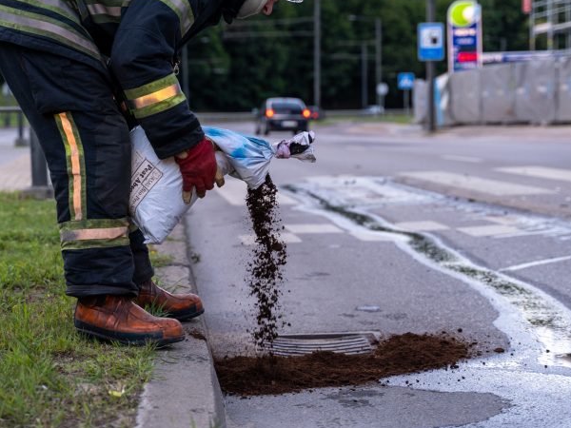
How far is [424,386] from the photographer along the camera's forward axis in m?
3.53

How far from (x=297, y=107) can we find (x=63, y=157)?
34.6 metres

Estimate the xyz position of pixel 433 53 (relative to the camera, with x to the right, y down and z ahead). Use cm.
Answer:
(474, -513, 3230)

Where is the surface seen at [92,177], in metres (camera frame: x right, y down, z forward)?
(-0.65, -0.12, 3.40)

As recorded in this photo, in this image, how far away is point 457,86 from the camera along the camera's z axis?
3869 centimetres

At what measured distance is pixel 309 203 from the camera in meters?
9.99

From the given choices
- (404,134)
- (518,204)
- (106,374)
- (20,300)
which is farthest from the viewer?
(404,134)

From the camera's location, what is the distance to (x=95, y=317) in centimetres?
345

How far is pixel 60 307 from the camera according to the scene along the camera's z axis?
3937 mm

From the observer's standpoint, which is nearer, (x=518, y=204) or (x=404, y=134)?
(x=518, y=204)

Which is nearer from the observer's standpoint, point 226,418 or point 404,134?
point 226,418

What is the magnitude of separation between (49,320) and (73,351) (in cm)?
40

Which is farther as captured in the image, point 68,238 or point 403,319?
point 403,319

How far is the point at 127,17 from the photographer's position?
10.7 ft

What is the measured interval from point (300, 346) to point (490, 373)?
2.71ft

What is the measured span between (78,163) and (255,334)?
3.60 ft

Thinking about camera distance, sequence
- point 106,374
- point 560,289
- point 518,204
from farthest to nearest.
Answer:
point 518,204 → point 560,289 → point 106,374

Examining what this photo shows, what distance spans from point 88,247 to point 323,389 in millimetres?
946

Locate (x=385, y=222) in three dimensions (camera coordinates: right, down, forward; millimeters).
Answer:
(821, 66, 8269)

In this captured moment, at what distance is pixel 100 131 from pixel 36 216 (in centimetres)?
427

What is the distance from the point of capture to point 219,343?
4.20 meters

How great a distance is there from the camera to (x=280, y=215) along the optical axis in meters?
8.77

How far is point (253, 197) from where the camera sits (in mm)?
3876
